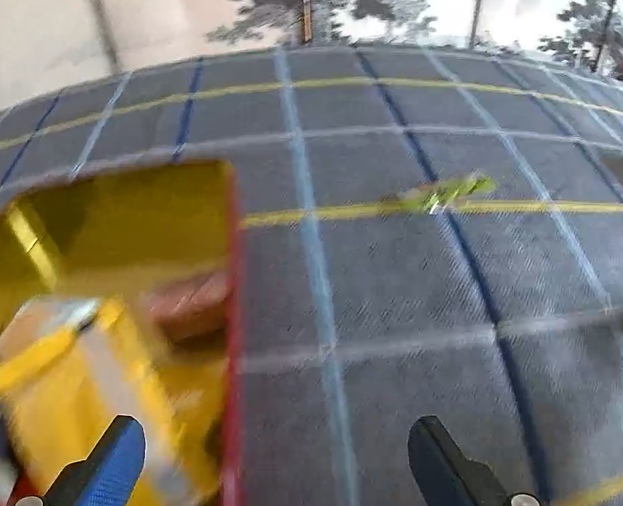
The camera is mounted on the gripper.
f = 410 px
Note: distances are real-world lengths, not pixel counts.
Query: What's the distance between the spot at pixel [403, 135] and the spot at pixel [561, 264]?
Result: The distance is about 18.0 centimetres.
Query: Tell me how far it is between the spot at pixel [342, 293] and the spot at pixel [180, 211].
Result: I get 13.0 centimetres.
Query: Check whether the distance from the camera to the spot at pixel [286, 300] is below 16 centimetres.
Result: No.
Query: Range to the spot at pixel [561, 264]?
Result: 26.3 centimetres from the camera.
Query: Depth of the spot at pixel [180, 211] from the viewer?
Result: 28.3 centimetres, roughly.
